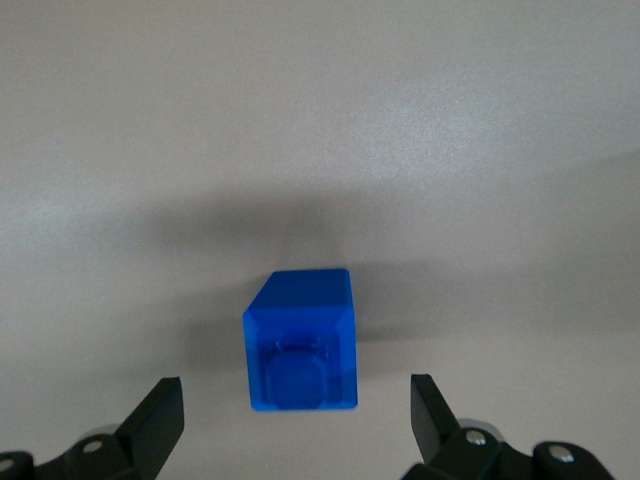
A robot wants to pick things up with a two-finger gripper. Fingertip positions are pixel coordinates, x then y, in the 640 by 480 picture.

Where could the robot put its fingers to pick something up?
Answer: [[230, 341], [380, 337]]

